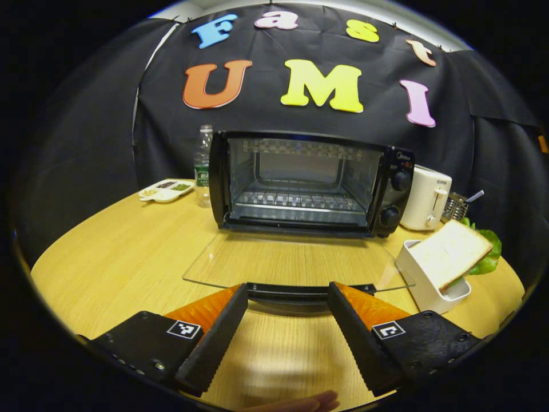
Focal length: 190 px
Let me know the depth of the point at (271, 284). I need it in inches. 6.4 inches
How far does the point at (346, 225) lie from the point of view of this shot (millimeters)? 299 millimeters
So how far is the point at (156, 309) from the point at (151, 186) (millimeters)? 470 millimeters
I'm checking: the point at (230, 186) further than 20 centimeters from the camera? Yep
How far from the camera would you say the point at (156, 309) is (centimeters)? 14.7 centimeters
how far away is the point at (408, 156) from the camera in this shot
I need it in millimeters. 221 millimeters
